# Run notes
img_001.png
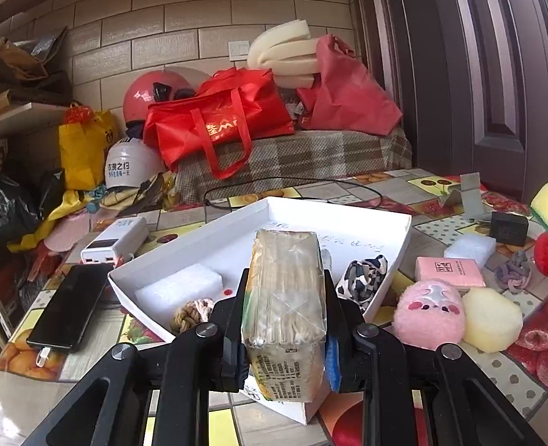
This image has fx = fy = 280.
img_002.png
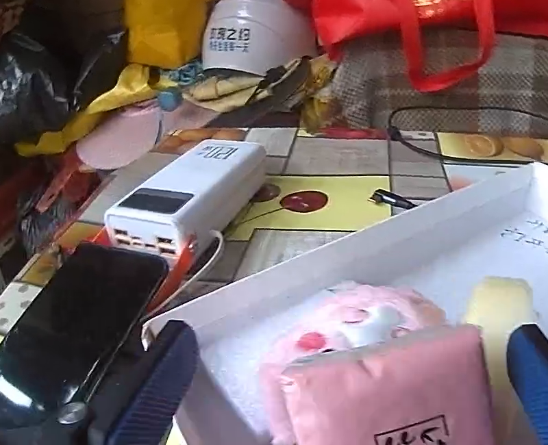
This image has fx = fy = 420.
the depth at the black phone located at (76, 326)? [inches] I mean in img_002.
around 8 inches
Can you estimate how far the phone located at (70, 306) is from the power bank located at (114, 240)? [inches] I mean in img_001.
around 6 inches
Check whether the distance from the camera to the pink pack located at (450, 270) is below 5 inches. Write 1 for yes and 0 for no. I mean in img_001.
0
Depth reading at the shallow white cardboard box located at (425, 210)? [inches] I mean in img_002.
around 9 inches
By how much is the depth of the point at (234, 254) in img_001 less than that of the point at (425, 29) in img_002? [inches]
5 inches
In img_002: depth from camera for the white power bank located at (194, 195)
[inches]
around 11 inches
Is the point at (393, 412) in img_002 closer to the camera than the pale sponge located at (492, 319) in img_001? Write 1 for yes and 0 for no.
1
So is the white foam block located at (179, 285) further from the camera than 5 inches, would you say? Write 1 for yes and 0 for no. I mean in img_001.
1
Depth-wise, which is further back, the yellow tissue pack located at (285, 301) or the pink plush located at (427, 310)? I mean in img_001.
the pink plush
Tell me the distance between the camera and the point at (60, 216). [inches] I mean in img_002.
around 31 inches
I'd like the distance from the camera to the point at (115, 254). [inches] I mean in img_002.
around 10 inches
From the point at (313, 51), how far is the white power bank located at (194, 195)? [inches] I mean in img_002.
around 20 inches
